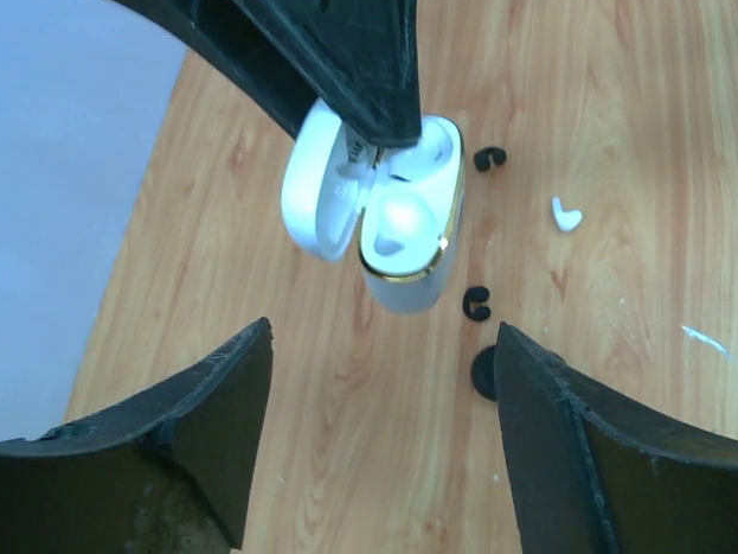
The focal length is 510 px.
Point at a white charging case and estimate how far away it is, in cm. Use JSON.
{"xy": [350, 179], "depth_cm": 12.5}
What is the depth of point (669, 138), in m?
0.376
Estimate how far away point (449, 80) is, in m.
0.482
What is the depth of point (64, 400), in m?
0.550
